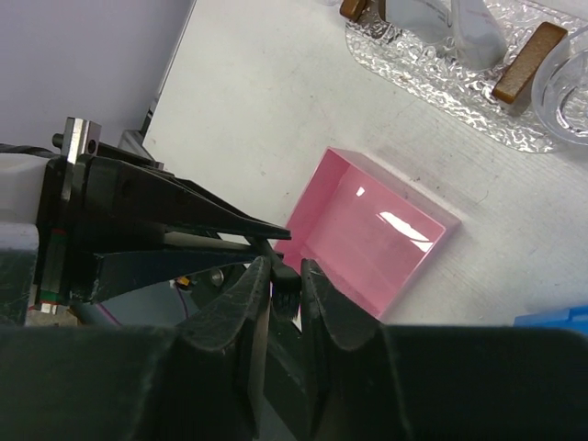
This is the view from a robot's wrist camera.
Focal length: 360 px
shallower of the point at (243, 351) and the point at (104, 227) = point at (243, 351)
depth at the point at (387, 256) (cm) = 43.0
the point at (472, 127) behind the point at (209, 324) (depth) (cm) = 29.3
